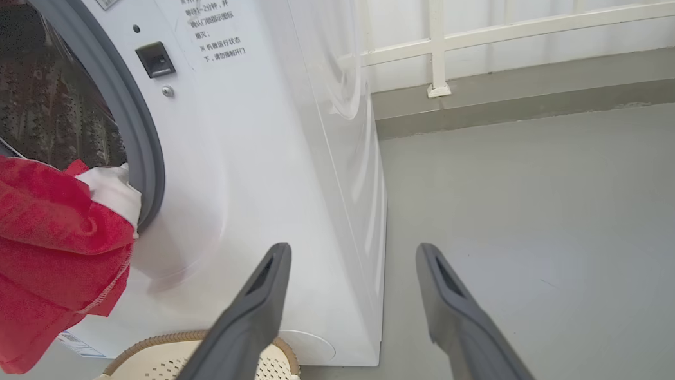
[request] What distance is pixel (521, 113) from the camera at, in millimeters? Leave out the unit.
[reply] 877
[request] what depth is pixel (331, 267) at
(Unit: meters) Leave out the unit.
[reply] 0.32
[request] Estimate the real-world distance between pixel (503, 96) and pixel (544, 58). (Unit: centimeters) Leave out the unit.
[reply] 25
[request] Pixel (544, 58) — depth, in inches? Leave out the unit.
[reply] 38
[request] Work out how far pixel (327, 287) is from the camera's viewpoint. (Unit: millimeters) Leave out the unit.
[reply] 337
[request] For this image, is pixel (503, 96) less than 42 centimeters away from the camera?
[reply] no
